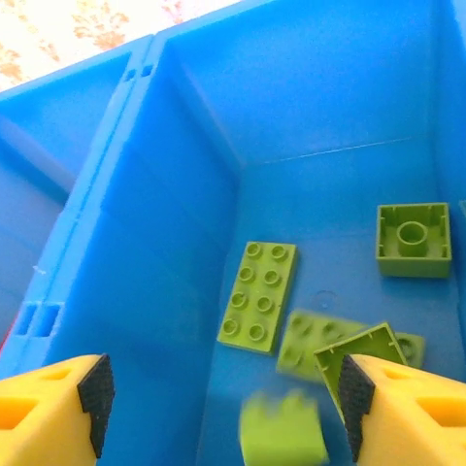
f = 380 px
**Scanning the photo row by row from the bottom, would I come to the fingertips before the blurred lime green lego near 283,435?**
no

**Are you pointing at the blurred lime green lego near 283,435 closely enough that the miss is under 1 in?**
no

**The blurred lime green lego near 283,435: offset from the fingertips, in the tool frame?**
right by 0.9 in, down by 2.6 in and forward by 1.2 in

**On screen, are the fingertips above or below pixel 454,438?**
above

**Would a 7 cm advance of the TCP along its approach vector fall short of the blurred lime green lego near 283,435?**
no

